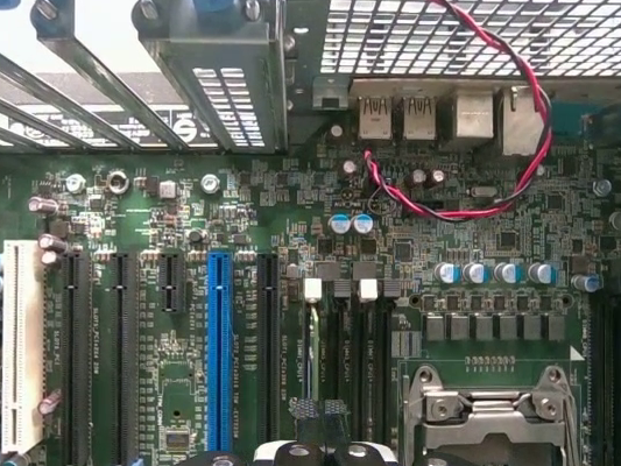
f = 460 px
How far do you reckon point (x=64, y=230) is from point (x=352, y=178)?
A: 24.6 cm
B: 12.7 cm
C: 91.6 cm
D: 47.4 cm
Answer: B
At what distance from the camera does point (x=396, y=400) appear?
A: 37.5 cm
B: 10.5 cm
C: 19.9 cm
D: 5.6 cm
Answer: C
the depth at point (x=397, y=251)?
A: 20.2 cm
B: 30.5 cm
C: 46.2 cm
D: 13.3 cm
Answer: A
